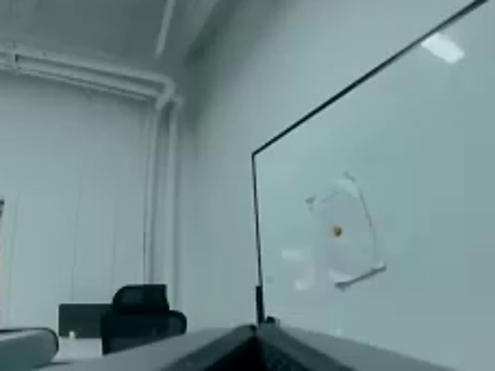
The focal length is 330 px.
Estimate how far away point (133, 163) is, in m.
2.80
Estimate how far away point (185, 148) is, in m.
3.10
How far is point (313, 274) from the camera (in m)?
1.01
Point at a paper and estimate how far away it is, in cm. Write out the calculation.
Location: (346, 237)
Edges: (328, 190), (360, 278)
Size in pixels = sqrt((360 - 328)**2 + (278 - 190)**2) = 94 px
Real size ~ 27.6 cm
Depth = focal length * real size / size in pixels = 330 * 27.6 / 94 = 96.9 cm
